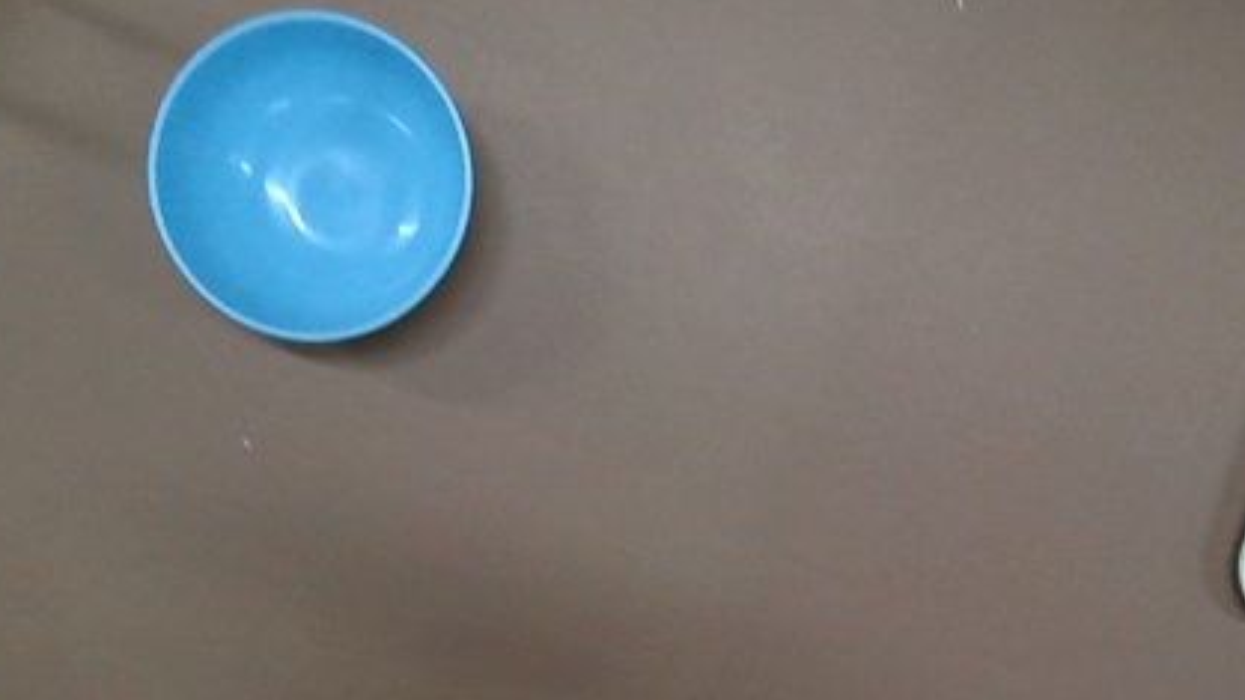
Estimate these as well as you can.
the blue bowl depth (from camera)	513 mm
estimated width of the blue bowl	133 mm
